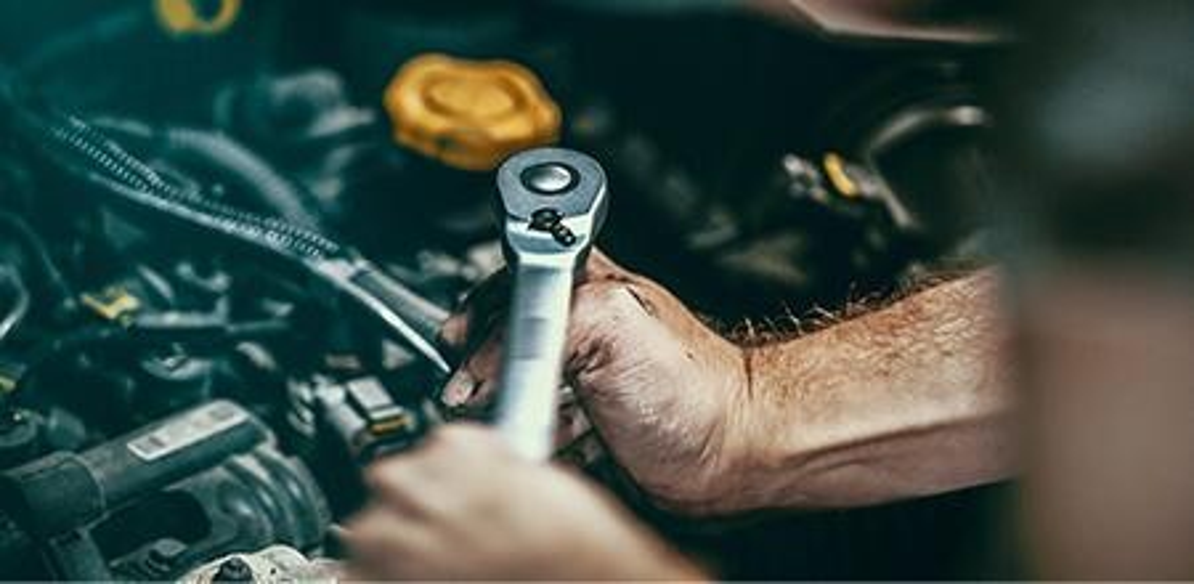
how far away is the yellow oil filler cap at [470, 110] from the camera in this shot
53.5 inches
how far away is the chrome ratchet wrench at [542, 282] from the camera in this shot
45.0 inches
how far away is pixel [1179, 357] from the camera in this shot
34.0 inches
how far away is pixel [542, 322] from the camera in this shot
44.1 inches
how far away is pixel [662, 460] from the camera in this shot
47.4 inches
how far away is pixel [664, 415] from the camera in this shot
47.3 inches
